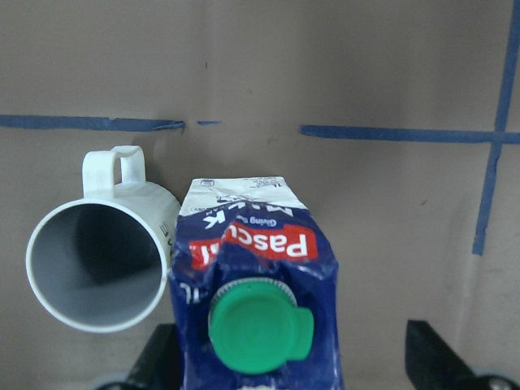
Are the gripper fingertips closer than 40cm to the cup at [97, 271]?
yes
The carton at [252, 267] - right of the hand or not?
no
